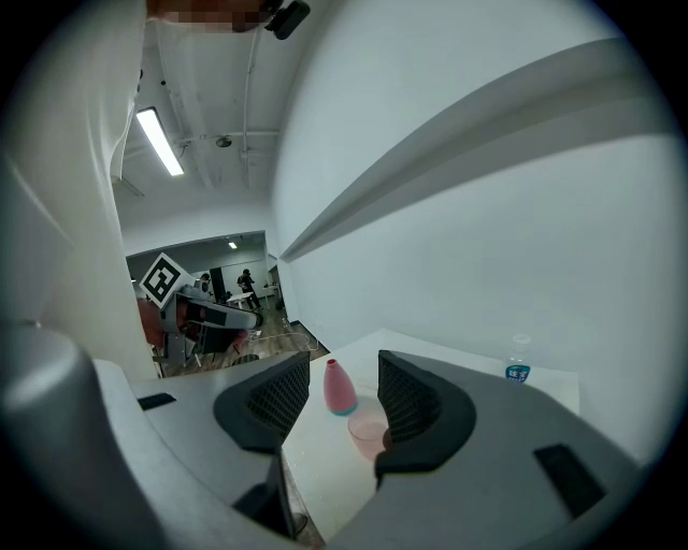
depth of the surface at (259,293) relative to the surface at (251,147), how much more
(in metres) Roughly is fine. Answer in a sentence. The additional distance from the camera to the surface at (259,293), beyond the surface at (251,147), is 2.9 meters.
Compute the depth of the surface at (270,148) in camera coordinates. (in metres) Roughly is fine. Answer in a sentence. The surface at (270,148) has a depth from the camera of 2.2 meters.
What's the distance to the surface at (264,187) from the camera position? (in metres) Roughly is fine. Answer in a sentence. Relative to the camera, the surface at (264,187) sits at a depth of 3.3 meters.
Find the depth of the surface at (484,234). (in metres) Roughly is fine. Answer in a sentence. The range from the camera to the surface at (484,234) is 0.4 meters.
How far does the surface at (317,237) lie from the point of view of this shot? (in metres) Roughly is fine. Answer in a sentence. From where the picture was taken, the surface at (317,237) is about 1.6 meters away.
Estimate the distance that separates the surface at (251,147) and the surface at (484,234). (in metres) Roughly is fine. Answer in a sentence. The surface at (251,147) and the surface at (484,234) sit about 3.1 meters from each other.
